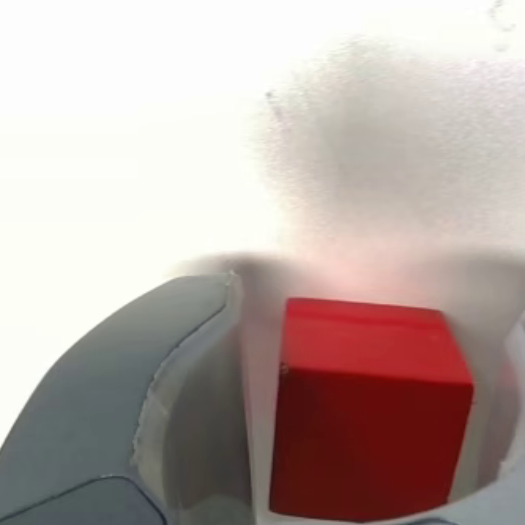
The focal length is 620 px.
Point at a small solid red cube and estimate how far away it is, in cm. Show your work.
Position in the image: (376, 383)
Opposite edges: (278, 405), (465, 421)
Apparent span = √((465 - 278)² + (421 - 405)²) = 188 px
Actual span ≈ 3.9 cm
Distance from the camera = focal length × actual span / apparent span = 620 × 3.9 / 188 = 12.9 cm
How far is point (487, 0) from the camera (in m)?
0.130
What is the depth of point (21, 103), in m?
0.151
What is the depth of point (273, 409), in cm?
17.9
